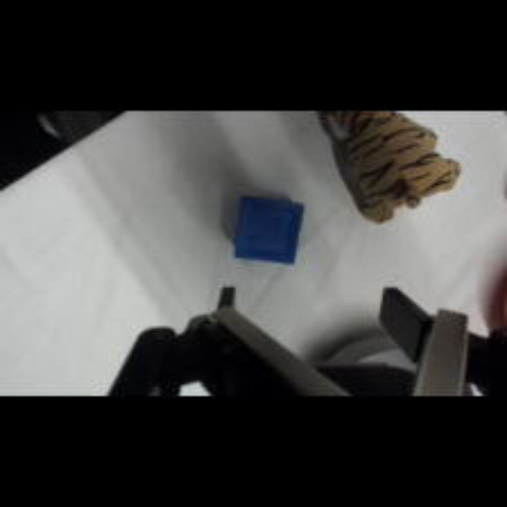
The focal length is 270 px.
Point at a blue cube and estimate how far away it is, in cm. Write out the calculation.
Pixel: (268, 231)
Endpoints: (237, 227), (300, 234)
Apparent span = sqrt((300 - 237)^2 + (234 - 227)^2) = 63 px
Actual span: about 5.7 cm
Depth = focal length * actual span / apparent span = 270 * 5.7 / 63 = 24.4 cm
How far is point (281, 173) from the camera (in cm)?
28.2
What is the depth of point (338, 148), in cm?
28.0
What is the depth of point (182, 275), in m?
0.298
